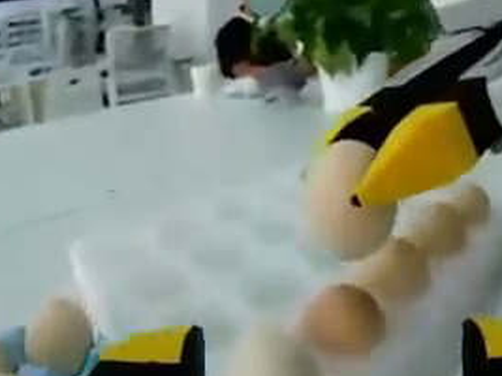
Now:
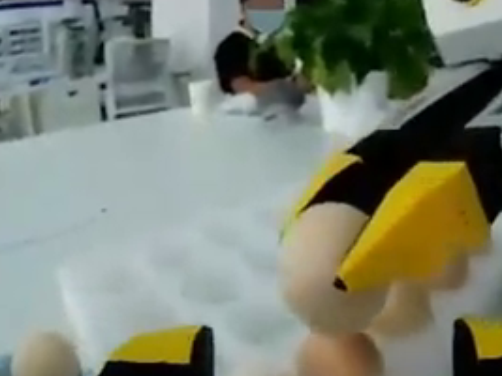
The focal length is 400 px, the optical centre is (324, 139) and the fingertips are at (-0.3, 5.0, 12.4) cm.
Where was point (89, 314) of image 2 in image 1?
[101, 286]
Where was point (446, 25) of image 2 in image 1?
out of view
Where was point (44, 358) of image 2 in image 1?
[57, 326]
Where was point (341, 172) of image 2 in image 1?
[354, 119]
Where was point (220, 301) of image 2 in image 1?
[229, 269]
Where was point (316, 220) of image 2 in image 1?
[335, 155]
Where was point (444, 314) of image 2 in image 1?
[444, 280]
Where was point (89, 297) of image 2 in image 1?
[100, 271]
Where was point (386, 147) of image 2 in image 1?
[392, 99]
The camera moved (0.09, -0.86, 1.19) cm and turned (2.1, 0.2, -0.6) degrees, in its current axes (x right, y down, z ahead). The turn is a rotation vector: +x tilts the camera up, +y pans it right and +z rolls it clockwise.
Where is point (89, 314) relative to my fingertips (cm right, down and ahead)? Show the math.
Same point in image 1: (101, 286)
Lens distortion: too large to triangulate
Estimated depth ≈ 19.6 cm
Right of the camera ≈ -14.3 cm
Down from the camera ≈ 10.7 cm
Offset = (right, down, depth) − fingertips = (-14.3, 10.7, 19.6) − (-0.3, 5.0, 12.4) = (-14.0, 5.7, 7.2) cm
Between the fingers? no
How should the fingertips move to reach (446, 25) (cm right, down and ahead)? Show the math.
Same point in image 1: out of view, so can't triangulate
Estimated depth ≈ 19.0 cm
Right of the camera ≈ 6.2 cm
Down from the camera ≈ -5.8 cm
Offset = (right, down, depth) − fingertips = (6.2, -5.8, 19.0) − (-0.3, 5.0, 12.4) = (6.5, -10.8, 6.6) cm
Between the fingers? no
